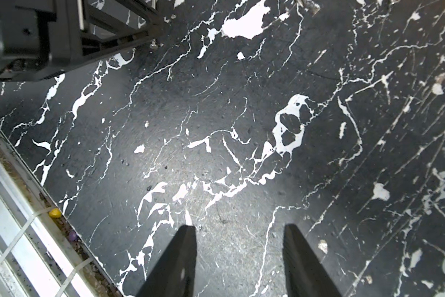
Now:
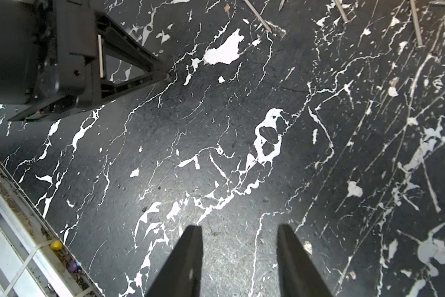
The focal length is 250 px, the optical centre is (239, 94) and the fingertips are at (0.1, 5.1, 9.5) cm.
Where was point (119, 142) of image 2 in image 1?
[124, 114]
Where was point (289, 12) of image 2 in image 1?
out of view
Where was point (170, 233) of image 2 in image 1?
[176, 216]
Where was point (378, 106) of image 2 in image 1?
[419, 104]
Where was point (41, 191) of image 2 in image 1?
[38, 157]
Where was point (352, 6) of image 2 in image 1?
out of view
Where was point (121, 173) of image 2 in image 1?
[125, 147]
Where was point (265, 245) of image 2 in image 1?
[277, 239]
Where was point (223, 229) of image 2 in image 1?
[233, 218]
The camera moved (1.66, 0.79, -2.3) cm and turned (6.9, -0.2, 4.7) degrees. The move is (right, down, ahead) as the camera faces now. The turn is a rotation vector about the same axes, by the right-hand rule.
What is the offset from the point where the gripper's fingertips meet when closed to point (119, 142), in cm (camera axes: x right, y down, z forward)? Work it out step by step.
Match in image 1: (124, 114)
Lens distortion: small, but non-square pixels can throw off triangulation
Estimated depth ≈ 23.5 cm
Right of the camera ≈ -11.2 cm
Down from the camera ≈ 4.2 cm
Offset = (right, down, depth) - fingertips = (-11.2, 4.2, 23.5) - (0.1, 5.1, 9.5) = (-11.3, -0.9, 14.0) cm
Would the fingertips close on that exact spot? no
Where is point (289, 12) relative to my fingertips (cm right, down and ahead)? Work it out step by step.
Match in image 1: out of view, so can't triangulate
Estimated depth ≈ 22.3 cm
Right of the camera ≈ 4.5 cm
Down from the camera ≈ -6.8 cm
Offset = (right, down, depth) - fingertips = (4.5, -6.8, 22.3) - (0.1, 5.1, 9.5) = (4.4, -11.9, 12.8) cm
Would the fingertips close on that exact spot? no
